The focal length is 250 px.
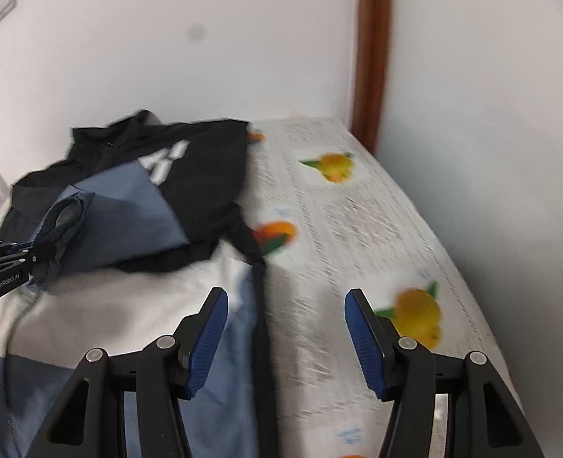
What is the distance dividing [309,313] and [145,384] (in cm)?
17.5

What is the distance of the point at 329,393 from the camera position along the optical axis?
6.40 inches

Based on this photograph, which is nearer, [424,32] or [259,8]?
[424,32]

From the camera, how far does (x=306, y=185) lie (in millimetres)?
338

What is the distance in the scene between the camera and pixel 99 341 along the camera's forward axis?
18.1 centimetres

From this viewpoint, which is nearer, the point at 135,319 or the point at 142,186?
the point at 135,319

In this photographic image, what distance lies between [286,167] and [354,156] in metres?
0.122

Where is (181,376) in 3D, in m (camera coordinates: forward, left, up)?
(0.061, 0.029, -0.043)

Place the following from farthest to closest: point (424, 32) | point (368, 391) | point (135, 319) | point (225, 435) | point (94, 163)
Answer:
1. point (94, 163)
2. point (424, 32)
3. point (135, 319)
4. point (368, 391)
5. point (225, 435)

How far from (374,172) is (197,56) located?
0.389 metres

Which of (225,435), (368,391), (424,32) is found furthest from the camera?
(424,32)

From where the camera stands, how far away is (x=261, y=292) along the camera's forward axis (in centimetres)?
20.8

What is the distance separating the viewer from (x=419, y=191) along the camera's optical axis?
0.399 metres

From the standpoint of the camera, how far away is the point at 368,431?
0.449ft

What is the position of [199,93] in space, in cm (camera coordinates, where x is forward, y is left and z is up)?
(43.7, 16.5, 26.9)

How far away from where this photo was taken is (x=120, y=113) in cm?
41.6

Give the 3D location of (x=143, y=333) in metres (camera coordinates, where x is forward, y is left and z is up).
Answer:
(0.195, 0.127, -0.096)

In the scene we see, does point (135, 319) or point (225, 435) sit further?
point (135, 319)

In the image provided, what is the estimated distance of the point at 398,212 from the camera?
301mm

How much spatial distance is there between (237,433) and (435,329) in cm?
19.0

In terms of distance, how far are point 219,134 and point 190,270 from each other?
0.264 metres

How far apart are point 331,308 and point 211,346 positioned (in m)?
0.152

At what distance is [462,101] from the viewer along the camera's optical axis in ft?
0.817
